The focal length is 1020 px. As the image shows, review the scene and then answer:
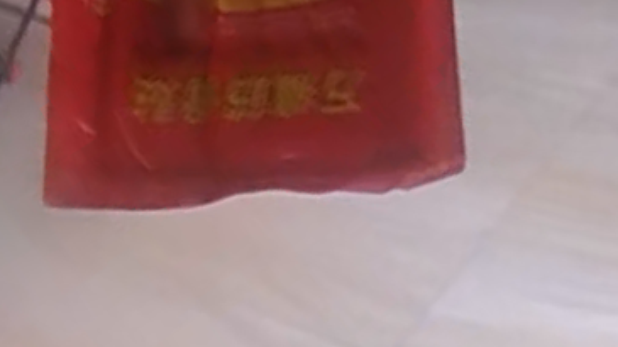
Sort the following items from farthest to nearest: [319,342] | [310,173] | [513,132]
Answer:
[513,132] > [319,342] > [310,173]

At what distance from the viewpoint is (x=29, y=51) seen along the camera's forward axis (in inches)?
76.23

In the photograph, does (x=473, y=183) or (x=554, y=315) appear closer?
(x=554, y=315)

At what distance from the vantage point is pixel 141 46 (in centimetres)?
33.7

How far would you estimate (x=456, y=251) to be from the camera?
5.344ft

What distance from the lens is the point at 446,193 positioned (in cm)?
171.2

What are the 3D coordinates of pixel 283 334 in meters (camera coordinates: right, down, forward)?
(-0.037, 0.232, 1.472)

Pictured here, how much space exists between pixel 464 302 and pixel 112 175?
125.8 centimetres

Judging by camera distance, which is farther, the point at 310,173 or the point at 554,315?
the point at 554,315

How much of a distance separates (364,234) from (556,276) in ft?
1.010

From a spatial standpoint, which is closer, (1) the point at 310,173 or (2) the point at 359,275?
(1) the point at 310,173

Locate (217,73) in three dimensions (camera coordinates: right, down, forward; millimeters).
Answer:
(-30, -33, 334)

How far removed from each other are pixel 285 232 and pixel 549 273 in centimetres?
42.3

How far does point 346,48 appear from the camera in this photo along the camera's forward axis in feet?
1.089

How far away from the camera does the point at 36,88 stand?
195.0cm

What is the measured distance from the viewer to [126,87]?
1.093ft

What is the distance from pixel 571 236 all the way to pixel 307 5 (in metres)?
1.370

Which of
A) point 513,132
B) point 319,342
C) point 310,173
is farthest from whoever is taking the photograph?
point 513,132

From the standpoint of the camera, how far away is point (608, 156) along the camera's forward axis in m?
1.798

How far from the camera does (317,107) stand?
1.080 ft

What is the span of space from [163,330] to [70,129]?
3.859 feet

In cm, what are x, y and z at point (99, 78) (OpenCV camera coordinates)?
(-6.8, -3.1, 33.0)
